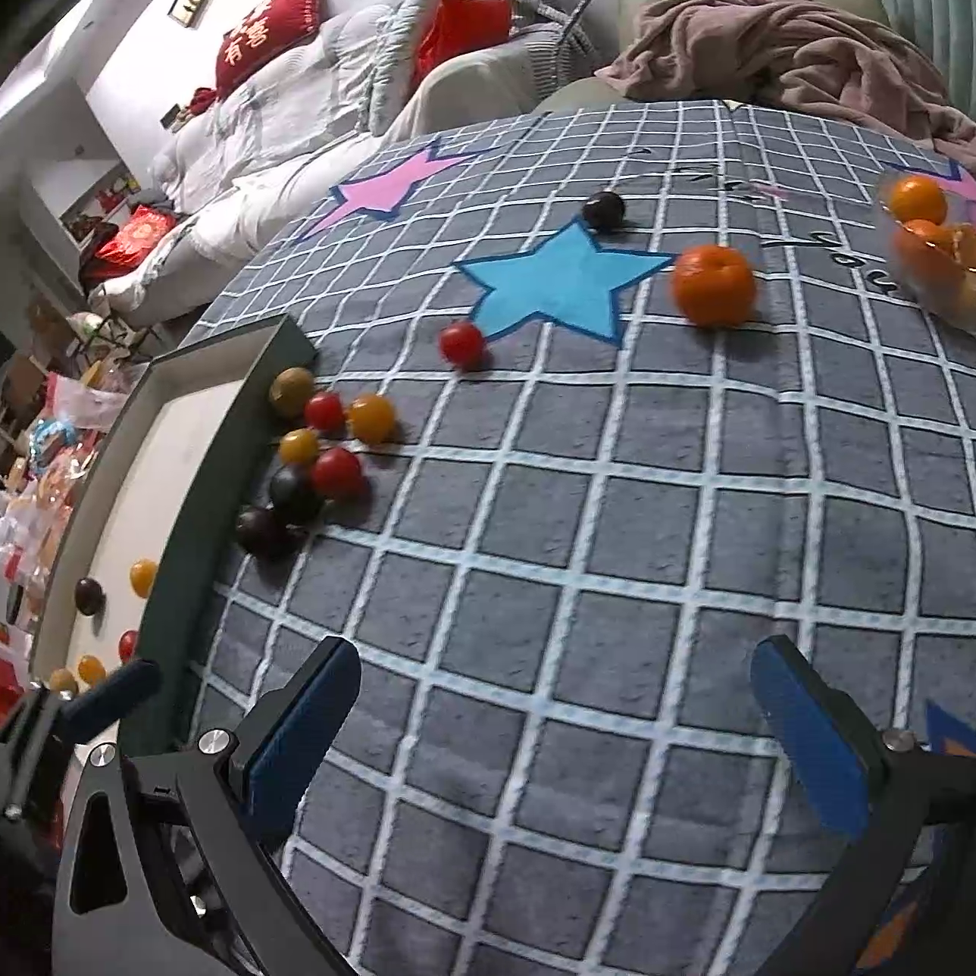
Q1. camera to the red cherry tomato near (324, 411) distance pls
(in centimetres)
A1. 20.4 centimeters

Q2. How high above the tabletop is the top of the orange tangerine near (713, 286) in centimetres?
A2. 3.1 centimeters

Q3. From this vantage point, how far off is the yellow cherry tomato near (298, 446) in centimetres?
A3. 19.2 centimeters

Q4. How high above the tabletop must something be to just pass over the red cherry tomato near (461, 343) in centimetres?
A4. 1.5 centimeters

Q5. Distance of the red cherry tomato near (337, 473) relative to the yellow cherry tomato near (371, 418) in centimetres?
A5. 3.0 centimeters

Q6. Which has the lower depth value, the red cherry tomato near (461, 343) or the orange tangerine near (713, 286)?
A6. the orange tangerine

